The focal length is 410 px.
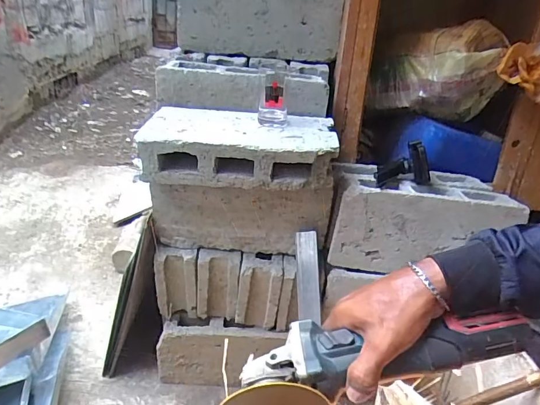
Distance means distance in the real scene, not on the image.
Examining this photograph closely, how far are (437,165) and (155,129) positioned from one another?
0.702 meters

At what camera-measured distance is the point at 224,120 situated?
2.889 ft

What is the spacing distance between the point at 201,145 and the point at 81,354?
0.754m

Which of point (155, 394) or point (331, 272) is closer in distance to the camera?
point (331, 272)

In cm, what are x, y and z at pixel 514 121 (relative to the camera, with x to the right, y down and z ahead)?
(62.1, -20.6, 102.5)

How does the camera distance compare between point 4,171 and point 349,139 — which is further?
point 4,171

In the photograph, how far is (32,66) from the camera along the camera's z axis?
96.82 inches

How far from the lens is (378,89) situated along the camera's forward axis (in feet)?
3.601

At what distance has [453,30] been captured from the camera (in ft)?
3.241

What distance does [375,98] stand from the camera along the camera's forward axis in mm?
1108

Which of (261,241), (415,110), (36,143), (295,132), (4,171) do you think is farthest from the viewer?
(36,143)

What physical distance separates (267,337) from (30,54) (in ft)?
7.581

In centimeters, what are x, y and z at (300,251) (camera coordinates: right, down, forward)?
(6.7, 10.8, 90.8)

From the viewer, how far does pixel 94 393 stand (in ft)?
3.434

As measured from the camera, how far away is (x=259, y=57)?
103.8 cm

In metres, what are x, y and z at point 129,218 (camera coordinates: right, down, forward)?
(-0.599, 0.070, 1.762)

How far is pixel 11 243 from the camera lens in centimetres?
159.4

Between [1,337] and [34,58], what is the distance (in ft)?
6.655

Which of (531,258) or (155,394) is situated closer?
(531,258)

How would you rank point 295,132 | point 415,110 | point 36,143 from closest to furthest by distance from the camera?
point 295,132
point 415,110
point 36,143

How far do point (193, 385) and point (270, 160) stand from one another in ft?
2.185

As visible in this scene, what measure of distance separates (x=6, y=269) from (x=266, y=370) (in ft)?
4.677

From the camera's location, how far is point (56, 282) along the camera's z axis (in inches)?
55.95
